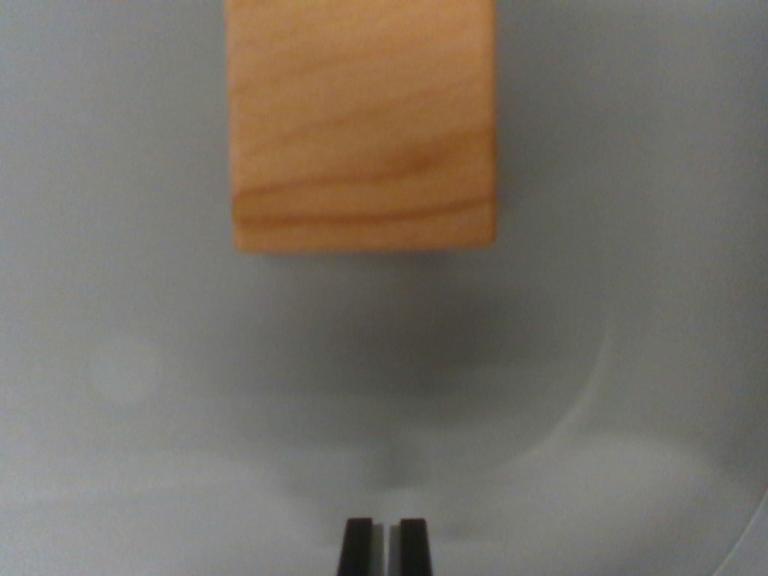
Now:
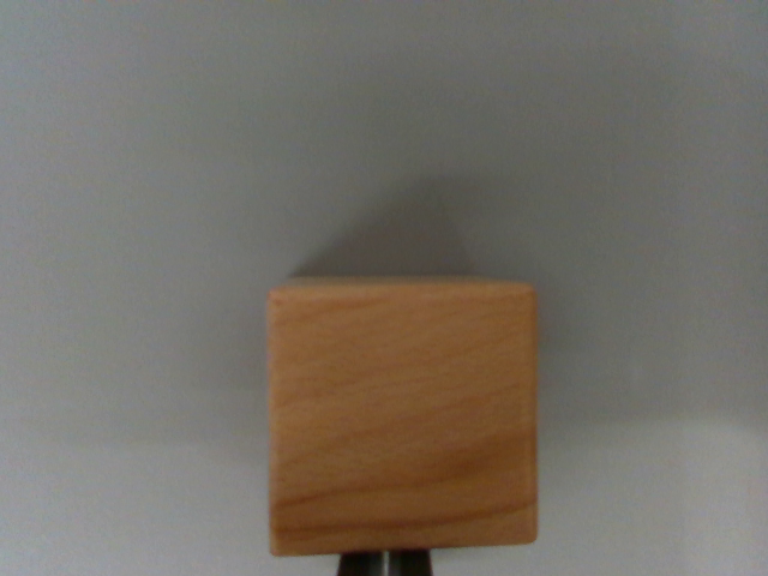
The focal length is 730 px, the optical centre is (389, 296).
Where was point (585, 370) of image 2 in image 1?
out of view
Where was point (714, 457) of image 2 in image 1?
out of view
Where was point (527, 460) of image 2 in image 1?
moved
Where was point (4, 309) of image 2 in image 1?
out of view
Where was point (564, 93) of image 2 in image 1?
out of view
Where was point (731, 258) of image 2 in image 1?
out of view
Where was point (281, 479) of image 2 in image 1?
moved
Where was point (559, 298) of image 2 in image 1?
out of view
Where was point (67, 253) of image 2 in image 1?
out of view
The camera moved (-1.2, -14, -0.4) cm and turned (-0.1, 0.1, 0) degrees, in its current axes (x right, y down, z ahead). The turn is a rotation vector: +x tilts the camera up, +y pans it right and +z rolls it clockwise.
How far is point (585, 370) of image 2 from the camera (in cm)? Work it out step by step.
Match in image 1: out of view, so can't triangulate
Depth ≈ 16.3 cm
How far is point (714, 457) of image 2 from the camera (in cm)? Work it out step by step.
Match in image 1: out of view, so can't triangulate
Depth ≈ 16.7 cm
